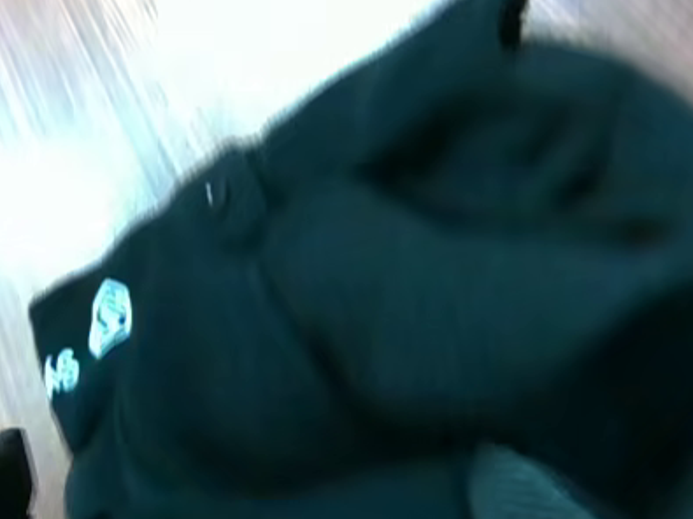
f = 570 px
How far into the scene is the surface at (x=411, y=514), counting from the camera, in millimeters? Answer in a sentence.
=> The surface at (x=411, y=514) lies at roughly 163 millimeters from the camera.
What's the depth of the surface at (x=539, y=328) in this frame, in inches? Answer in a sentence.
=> The estimated depth of the surface at (x=539, y=328) from the camera is 6.0 inches.
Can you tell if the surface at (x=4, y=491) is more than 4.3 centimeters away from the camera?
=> yes
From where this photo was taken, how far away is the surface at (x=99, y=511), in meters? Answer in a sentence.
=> Along the camera's viewing axis, the surface at (x=99, y=511) is 0.169 meters out.
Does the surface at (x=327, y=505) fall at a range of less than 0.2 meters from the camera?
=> yes
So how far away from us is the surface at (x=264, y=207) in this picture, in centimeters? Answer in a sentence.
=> Looking through the camera, the surface at (x=264, y=207) is about 17.7 centimeters away.
